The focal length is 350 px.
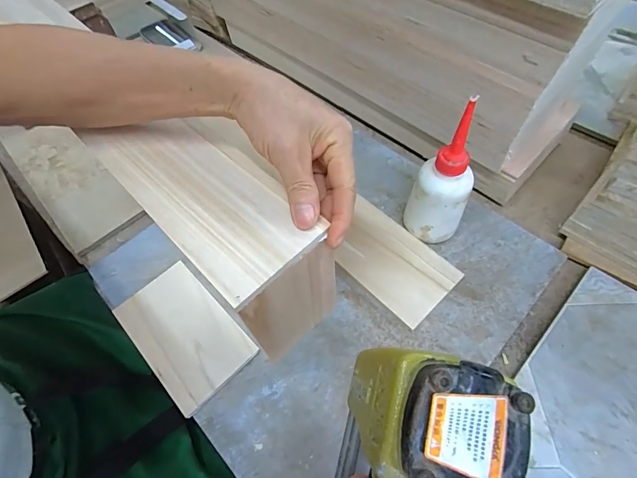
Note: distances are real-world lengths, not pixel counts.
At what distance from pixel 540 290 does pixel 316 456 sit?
28.6 cm

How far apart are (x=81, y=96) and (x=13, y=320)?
0.356m

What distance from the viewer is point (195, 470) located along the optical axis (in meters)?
0.405

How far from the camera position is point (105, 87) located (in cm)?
26.1

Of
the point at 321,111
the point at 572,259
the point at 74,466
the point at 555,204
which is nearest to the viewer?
the point at 321,111

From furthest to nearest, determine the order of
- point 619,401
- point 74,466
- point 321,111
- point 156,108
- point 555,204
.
1. point 555,204
2. point 74,466
3. point 619,401
4. point 156,108
5. point 321,111

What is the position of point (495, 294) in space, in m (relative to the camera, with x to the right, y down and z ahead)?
(0.192, 0.060, 0.380)

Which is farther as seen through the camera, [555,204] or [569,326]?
[555,204]

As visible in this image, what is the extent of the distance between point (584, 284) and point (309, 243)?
0.321m

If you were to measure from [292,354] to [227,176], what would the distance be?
0.192 meters

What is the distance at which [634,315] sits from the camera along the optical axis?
35.2 centimetres

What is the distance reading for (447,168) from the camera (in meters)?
0.331

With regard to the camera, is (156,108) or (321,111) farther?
(156,108)

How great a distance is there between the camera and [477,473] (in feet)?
0.441

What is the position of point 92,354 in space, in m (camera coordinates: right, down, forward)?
(-0.283, 0.145, 0.440)

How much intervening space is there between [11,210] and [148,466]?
0.744 meters

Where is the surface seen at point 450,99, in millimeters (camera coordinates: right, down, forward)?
(147, -155, 391)

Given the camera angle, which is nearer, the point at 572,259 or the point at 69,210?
the point at 572,259

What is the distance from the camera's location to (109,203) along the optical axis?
0.478m

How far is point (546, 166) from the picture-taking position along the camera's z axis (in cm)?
47.5

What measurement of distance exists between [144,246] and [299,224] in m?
0.281

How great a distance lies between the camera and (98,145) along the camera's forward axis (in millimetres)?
306

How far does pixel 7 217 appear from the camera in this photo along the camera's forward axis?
808mm
